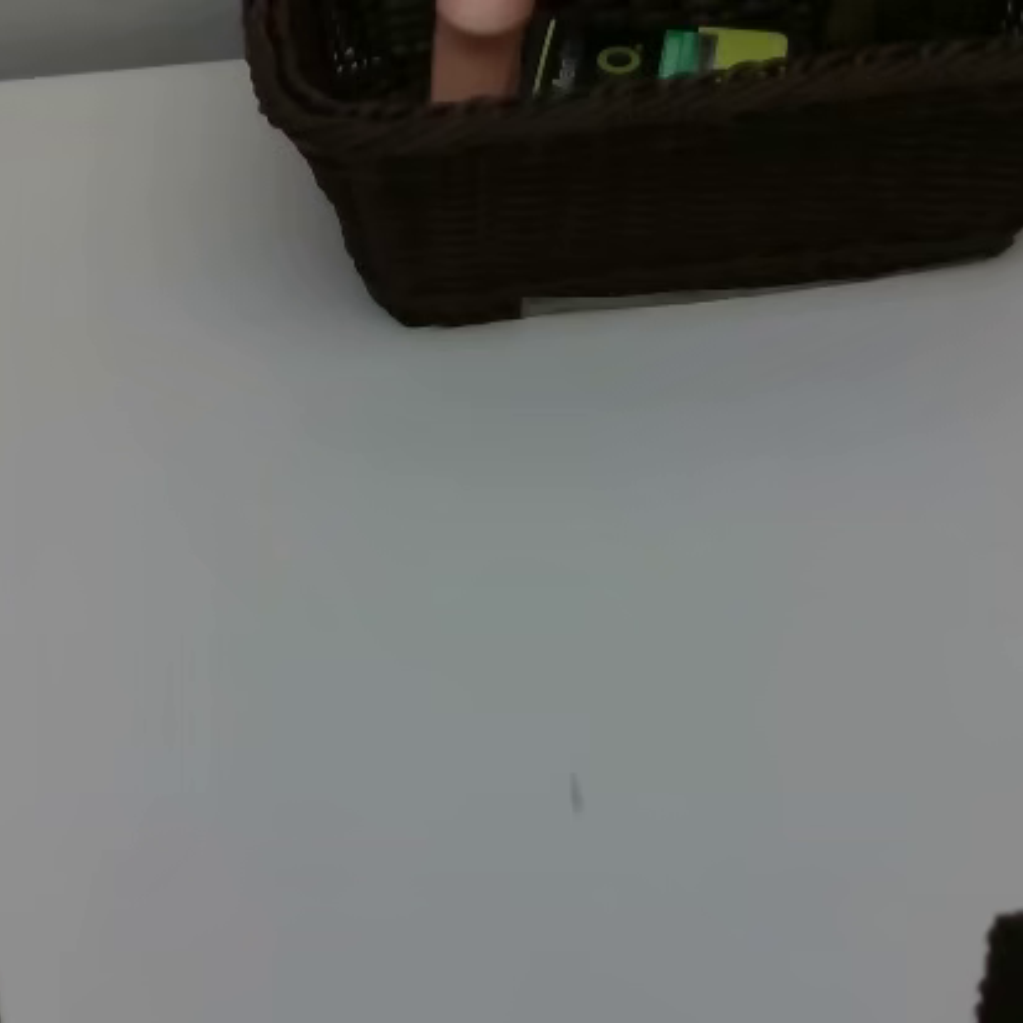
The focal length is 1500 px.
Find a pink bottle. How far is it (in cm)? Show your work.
Position in the image: (476, 43)
Endpoints: (434, 50), (521, 50)
Span in the image = 521 − 434 = 87 px
Actual span ≈ 2.9 cm
Depth = focal length × actual span / span in the image = 1500 × 2.9 / 87 = 50.0 cm
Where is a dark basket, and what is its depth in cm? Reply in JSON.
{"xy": [907, 149], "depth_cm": 48.8}
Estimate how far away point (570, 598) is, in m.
0.464
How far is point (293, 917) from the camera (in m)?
0.401
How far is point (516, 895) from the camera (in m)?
0.404
